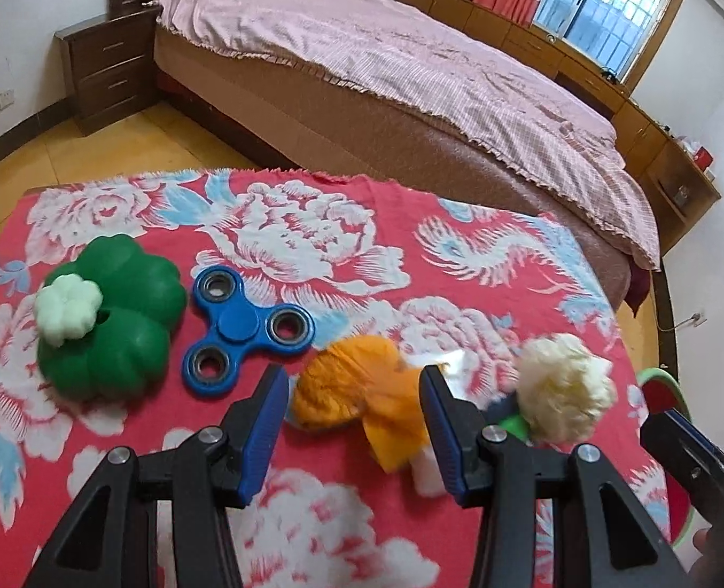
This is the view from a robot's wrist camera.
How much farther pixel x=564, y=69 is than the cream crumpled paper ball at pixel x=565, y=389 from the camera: sixty-seven inches.
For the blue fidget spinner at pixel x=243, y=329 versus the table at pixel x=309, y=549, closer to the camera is the table.
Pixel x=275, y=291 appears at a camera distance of seven inches.
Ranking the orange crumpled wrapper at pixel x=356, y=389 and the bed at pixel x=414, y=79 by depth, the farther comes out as the bed.
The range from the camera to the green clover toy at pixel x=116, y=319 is five inches.
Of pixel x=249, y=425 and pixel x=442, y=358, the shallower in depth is pixel x=249, y=425.
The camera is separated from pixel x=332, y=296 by eight inches.
